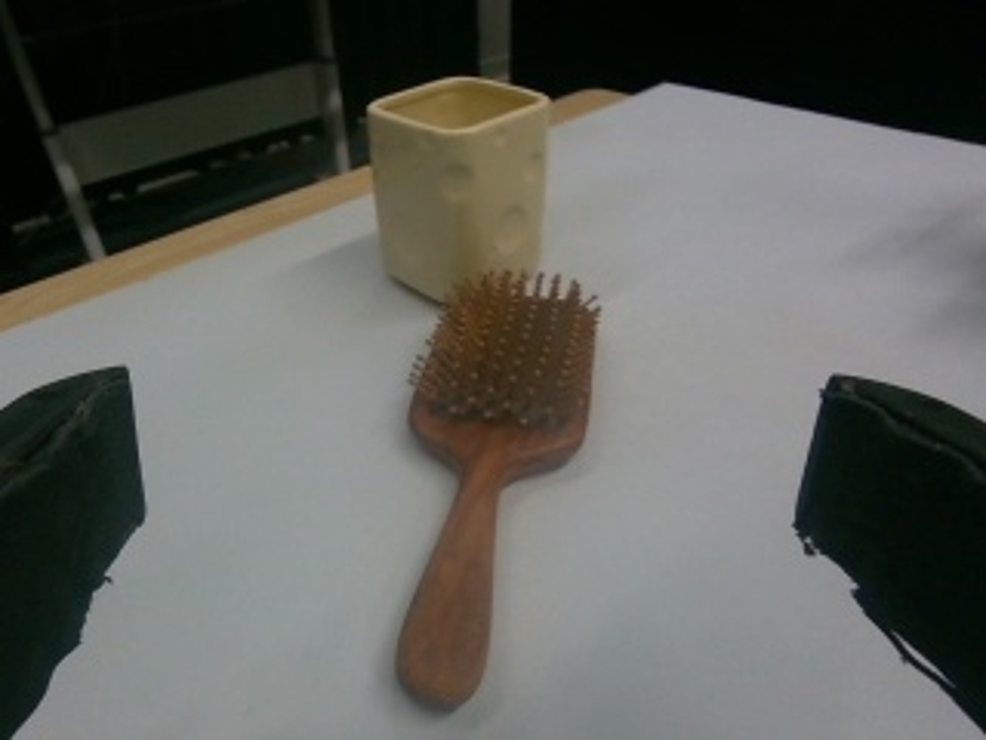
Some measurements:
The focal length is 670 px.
the handle near (448,615), width
Answer: Around 2.5 centimetres
Determine whether the handle near (448,615) or the wooden hairbrush near (503,368) is closer to the camera.
Answer: The handle
